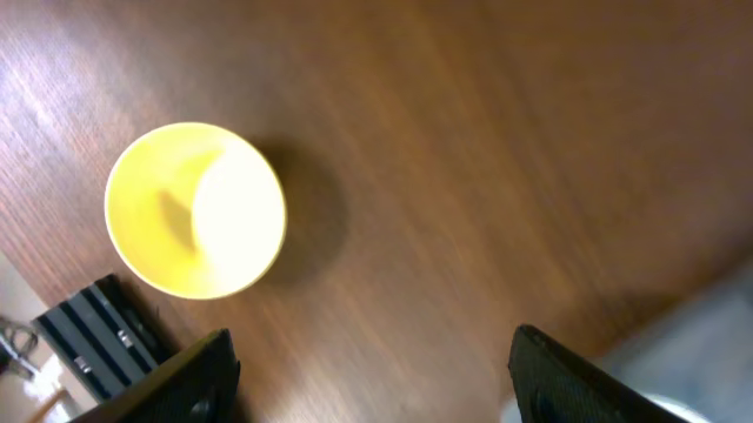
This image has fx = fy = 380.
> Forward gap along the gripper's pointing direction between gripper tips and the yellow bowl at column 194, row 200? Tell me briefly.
Around 202 millimetres to go.
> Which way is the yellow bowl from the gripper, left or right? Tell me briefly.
Left, that's it.
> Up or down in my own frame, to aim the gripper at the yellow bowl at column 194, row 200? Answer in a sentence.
Move the gripper down.
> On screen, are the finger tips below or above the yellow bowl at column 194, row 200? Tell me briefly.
In the picture, the finger tips are below the yellow bowl at column 194, row 200.
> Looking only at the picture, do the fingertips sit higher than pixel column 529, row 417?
Yes.
